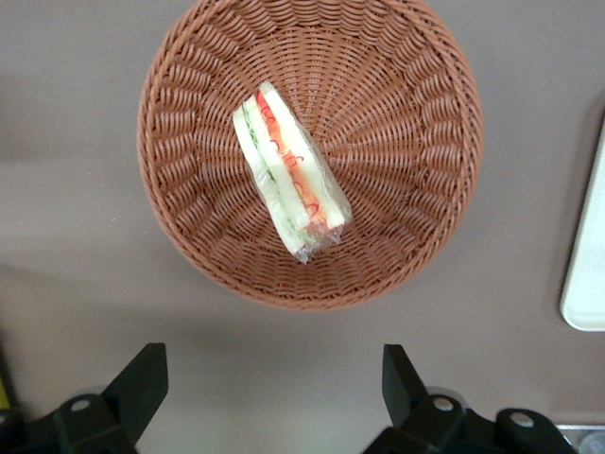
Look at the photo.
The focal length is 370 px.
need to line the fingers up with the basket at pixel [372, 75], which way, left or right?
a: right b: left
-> a
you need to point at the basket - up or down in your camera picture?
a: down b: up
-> b
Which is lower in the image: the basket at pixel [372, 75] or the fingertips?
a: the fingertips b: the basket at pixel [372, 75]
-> a
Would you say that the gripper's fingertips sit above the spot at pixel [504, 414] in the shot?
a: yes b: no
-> a
